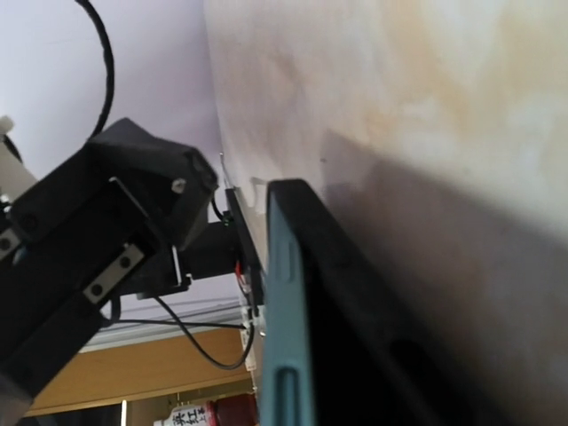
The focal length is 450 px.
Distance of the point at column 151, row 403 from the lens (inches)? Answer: ~237 in.
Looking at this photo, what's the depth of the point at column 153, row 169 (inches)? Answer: ~7 in.
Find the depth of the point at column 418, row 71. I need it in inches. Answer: ~3 in.
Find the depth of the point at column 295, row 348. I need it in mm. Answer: ~69 mm.
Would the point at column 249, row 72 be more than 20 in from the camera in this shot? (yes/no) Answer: No.
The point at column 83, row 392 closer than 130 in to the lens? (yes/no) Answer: Yes.
